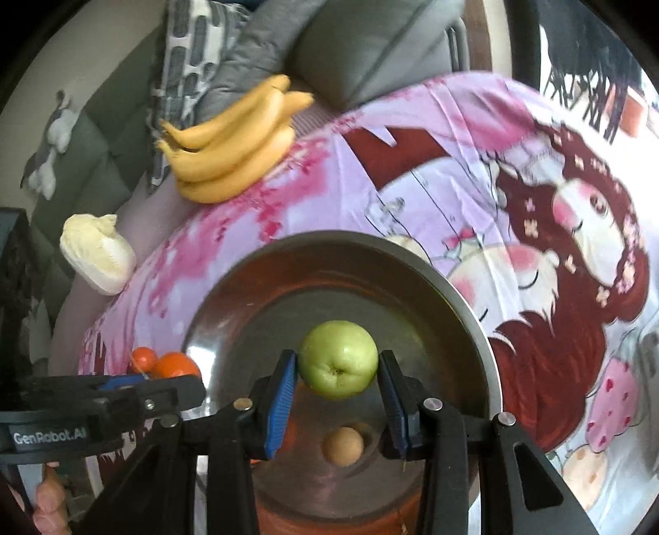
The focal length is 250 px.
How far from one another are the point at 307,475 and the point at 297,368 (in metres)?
0.10

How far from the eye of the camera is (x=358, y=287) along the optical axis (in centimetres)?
17.3

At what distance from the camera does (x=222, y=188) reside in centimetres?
27.6

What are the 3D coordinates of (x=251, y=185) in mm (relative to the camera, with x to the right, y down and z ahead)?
(-102, -128, 284)

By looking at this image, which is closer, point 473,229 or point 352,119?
point 473,229

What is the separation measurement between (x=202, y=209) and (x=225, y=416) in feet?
1.08

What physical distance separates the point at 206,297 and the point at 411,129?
0.26 meters

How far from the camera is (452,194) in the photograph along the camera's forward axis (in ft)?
0.58

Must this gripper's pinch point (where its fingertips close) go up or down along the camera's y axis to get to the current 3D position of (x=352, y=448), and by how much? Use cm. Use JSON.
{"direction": "down", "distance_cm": 5.7}

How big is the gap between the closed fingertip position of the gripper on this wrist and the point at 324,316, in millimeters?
55

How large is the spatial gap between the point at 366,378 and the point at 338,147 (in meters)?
0.24

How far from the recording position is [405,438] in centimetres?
6.5

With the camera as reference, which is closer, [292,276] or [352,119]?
[292,276]

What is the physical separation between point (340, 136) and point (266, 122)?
8.8cm

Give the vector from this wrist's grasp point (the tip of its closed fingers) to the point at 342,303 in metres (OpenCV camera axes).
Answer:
(0.005, -0.026, 0.049)

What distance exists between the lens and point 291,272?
0.19m

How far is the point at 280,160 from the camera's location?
0.935 ft

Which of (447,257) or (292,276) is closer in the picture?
(447,257)

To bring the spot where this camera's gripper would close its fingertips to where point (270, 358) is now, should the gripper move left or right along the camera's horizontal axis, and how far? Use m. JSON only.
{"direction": "left", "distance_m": 0.050}

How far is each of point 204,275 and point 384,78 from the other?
1.116 ft

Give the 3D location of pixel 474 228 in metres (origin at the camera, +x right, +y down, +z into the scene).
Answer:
(0.101, -0.043, 0.159)

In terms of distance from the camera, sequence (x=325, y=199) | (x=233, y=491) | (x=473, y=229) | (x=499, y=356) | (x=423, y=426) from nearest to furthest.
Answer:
1. (x=233, y=491)
2. (x=423, y=426)
3. (x=499, y=356)
4. (x=473, y=229)
5. (x=325, y=199)

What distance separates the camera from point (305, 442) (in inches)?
6.02

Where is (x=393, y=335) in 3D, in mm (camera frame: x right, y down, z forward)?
(37, 29, 156)

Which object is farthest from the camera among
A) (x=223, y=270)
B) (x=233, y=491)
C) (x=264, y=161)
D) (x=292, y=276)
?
(x=264, y=161)

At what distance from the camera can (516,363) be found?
4.66 inches

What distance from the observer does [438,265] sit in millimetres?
161
